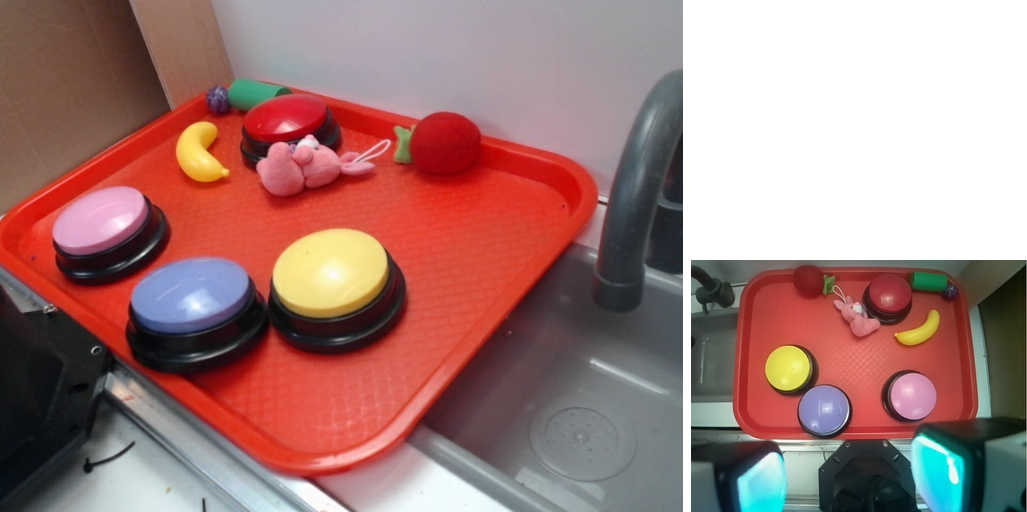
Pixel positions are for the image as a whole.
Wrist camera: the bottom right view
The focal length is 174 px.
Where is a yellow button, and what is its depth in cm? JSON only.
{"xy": [789, 368], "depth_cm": 26.3}
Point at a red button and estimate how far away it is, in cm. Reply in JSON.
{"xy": [889, 293], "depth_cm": 28.0}
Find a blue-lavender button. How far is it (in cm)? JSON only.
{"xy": [825, 409], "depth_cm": 25.0}
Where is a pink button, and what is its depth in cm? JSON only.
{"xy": [913, 396], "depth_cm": 26.3}
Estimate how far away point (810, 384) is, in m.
0.282
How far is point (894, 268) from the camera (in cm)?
30.8
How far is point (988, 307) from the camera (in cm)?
29.8
